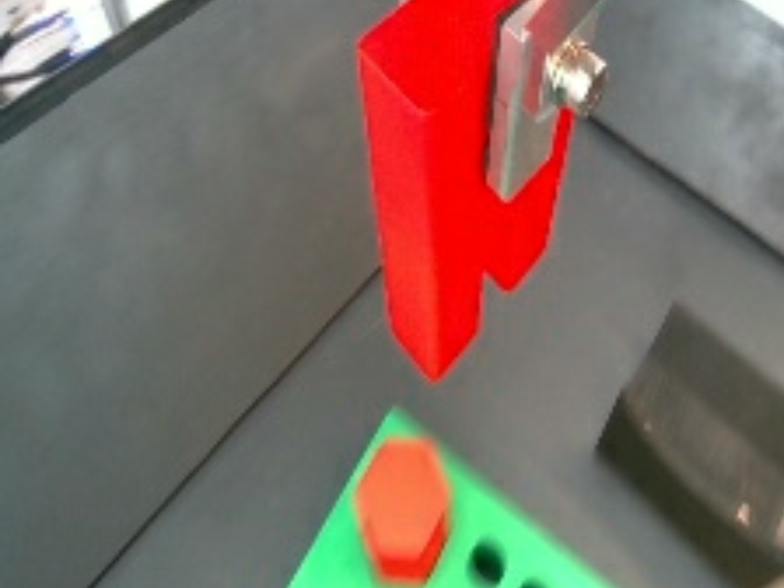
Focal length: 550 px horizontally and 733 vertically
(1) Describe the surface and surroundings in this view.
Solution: The objects are in an area with a smooth, dark grey floor and dark grey walls.
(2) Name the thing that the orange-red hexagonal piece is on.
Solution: The green board
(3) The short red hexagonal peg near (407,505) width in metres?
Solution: 0.047m
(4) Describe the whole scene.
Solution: A bright red, pointed plastic part with a metal bracket and screw hangs down from the top of the view. Below it is part of a green board with dark round holes and an orange-red hexagonal piece on it. A dark, curved-edged block sits to the right, and the surroundings are dark grey panels.
